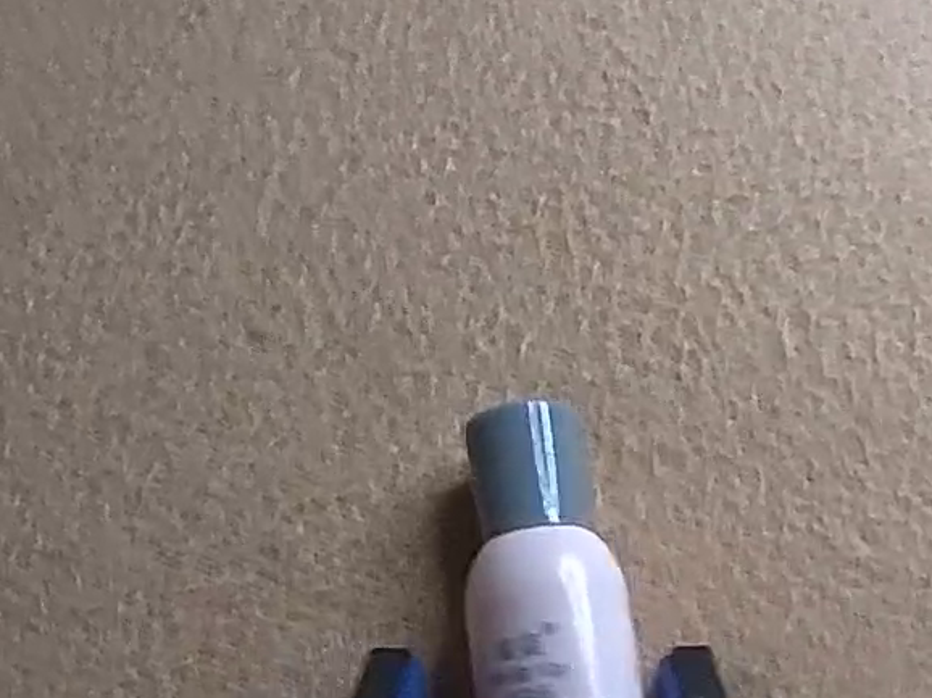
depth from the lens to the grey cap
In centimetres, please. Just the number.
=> 12.3
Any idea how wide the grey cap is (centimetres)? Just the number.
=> 1.5
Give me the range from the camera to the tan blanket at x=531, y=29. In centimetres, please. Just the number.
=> 17.1
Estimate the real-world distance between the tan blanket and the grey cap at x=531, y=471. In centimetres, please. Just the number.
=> 9.1
